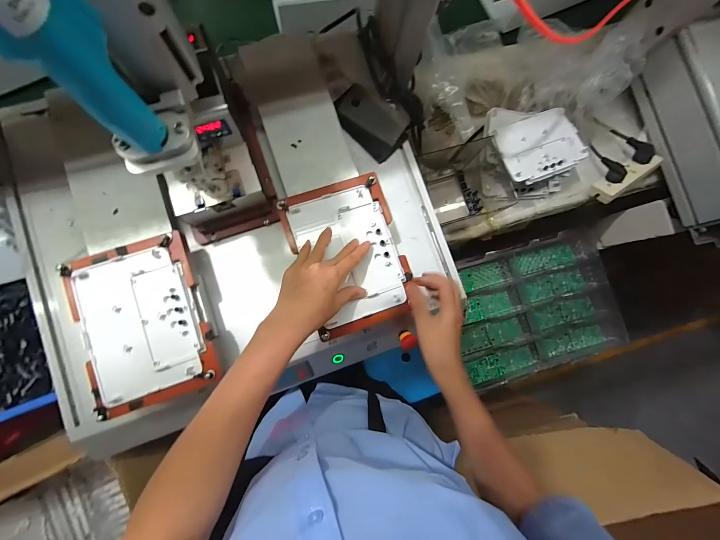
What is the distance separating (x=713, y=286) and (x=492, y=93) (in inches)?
46.70

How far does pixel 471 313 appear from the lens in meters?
0.842

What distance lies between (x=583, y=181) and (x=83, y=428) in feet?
3.548

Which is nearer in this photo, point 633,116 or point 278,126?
point 278,126

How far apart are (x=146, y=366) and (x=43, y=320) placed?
211mm

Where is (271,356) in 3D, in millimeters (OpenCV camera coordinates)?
(-94, 93, 325)

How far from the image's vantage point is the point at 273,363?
325 millimetres

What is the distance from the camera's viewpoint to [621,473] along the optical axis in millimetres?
663

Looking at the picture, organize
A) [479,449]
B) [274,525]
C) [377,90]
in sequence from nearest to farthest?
[274,525]
[479,449]
[377,90]

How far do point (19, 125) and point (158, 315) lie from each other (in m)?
0.397

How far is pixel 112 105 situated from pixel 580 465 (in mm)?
996

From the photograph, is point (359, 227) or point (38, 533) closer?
point (359, 227)

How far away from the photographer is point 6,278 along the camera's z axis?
553 millimetres

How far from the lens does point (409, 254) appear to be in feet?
1.729

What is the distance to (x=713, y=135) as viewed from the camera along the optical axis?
1.939 ft

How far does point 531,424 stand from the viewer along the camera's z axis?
40.34 inches

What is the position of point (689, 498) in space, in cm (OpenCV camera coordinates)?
(65.8, 45.6, 60.5)

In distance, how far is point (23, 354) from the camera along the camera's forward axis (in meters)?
0.553

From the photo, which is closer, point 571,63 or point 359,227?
point 359,227

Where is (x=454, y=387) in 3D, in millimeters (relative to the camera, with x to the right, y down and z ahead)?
(124, 155, 400)

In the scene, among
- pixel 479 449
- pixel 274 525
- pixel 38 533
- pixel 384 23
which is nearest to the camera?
pixel 274 525

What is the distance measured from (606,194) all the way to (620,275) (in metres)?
1.253

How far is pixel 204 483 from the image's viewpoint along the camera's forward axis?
0.933ft
